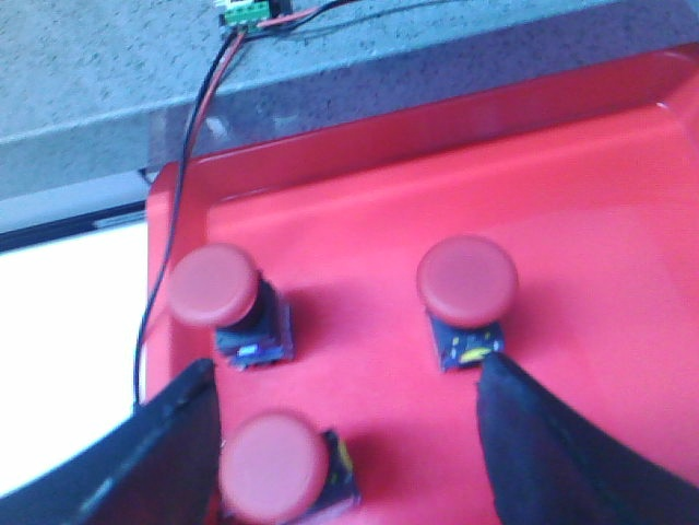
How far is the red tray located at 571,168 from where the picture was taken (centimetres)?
30.9 centimetres
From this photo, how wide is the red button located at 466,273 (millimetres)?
37 millimetres
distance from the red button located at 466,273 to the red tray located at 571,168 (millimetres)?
142 millimetres
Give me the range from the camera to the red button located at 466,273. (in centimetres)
20.7 centimetres
